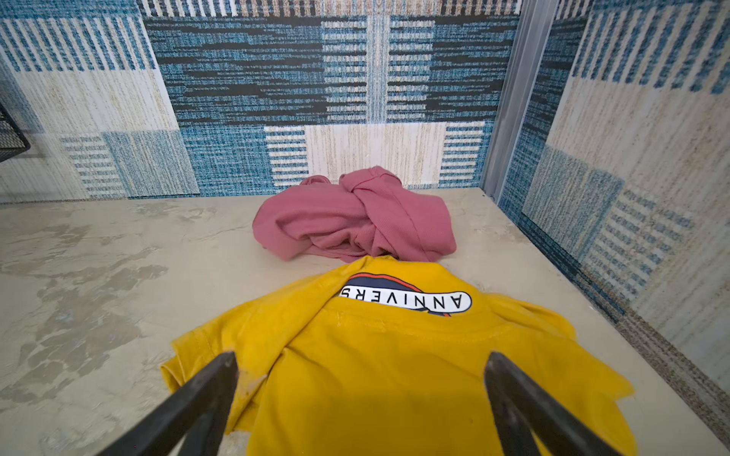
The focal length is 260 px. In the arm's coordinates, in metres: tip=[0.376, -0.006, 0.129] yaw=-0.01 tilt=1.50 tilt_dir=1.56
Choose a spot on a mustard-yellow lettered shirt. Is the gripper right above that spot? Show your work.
Mustard-yellow lettered shirt: pixel (395, 355)
Going straight down, the gripper lands: below the image
Error right in the image ≈ 0.025 m
Error up in the image ≈ 0.059 m
Image right, in the arm's axes = (cos(yaw), sin(yaw)) = (cos(-0.01), sin(-0.01)) = (1.000, -0.010)
Image up, in the arm's axes = (-sin(yaw), cos(yaw)) = (0.010, 1.000)
Move = error right × image right + error up × image up = 0.025 × (1.000, -0.010) + 0.059 × (0.010, 1.000) = (0.026, 0.059) m
New position = tip + move = (0.376, -0.006) + (0.026, 0.059) = (0.402, 0.053) m
Distance to move = √(0.026² + 0.059²) = 0.064 m
Lined up (within 0.02 m)? 0.064 ≥ 0.02, so no
